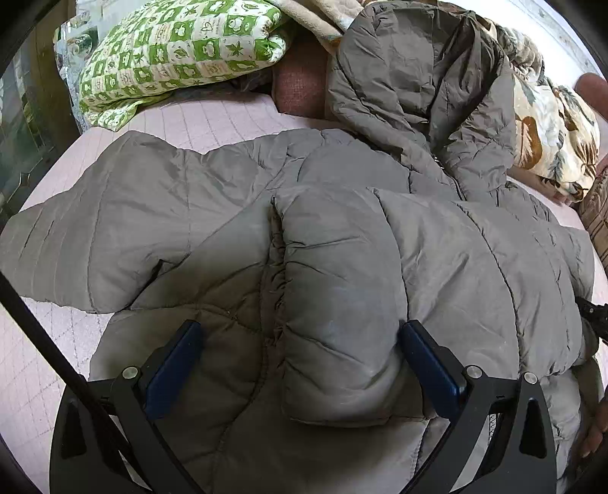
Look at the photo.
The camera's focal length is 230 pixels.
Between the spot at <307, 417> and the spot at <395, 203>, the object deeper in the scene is the spot at <395, 203>.
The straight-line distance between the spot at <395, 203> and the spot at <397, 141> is 12.8 cm.
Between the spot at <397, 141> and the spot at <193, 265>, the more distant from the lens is the spot at <397, 141>.
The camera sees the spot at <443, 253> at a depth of 11.4 cm.
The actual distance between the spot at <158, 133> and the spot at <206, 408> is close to 37.2 cm.
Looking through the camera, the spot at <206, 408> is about 8.2 cm away.
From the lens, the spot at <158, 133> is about 27.9 cm away.
